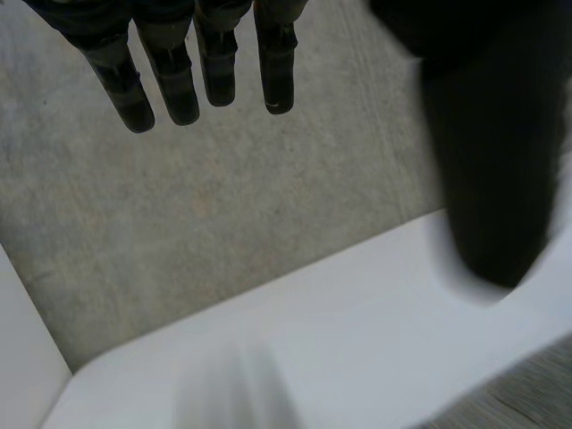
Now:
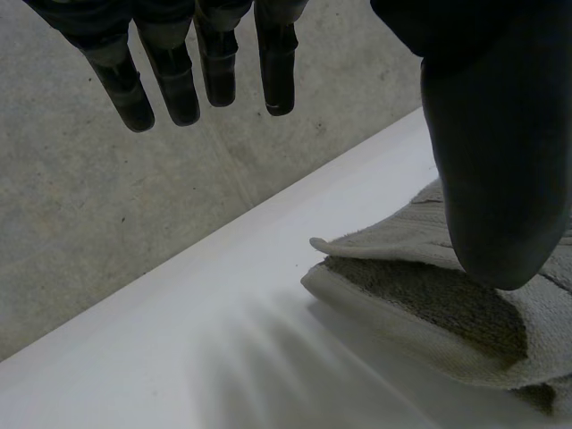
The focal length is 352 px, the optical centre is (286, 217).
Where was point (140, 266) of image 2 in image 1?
[283, 265]
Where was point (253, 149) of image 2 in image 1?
[420, 156]
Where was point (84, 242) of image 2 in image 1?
[235, 229]
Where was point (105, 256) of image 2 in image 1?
[251, 248]
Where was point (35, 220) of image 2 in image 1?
[195, 198]
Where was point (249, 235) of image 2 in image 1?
[429, 256]
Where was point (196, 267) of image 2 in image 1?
[364, 282]
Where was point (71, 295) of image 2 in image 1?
[212, 282]
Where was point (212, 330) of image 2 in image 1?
[456, 381]
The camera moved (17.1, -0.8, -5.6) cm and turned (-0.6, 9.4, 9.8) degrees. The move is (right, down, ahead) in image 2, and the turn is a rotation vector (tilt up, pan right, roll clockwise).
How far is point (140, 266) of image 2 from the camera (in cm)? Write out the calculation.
Match in image 1: (283, 265)
Lens distortion: small
Without the rotation = (283, 265) rotated by (0.6, -9.4, -9.8) degrees = (233, 267)
Parallax in x = 233 - 140 = 93 px
Pixels from centre = 233 - 286 = -53 px
Depth = (focal length * move right - pixels from centre * move ahead) / parallax = (352 * 17.1 - (-53) * (-5.6)) / 93 = (6019.2 - 296.8) / 93 = 5722.4 / 93 = 61.5 cm
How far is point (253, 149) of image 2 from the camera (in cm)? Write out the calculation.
Match in image 1: (420, 156)
Lens distortion: small
Without the rotation = (420, 156) rotated by (0.6, -9.4, -9.8) degrees = (346, 139)
Parallax in x = 346 - 253 = 93 px
Pixels from centre = 346 - 286 = 60 px
Depth = (focal length * move right - pixels from centre * move ahead) / parallax = (352 * 17.1 - 60 * (-5.6)) / 93 = (6019.2 - (-336)) / 93 = 6355.2 / 93 = 68.3 cm
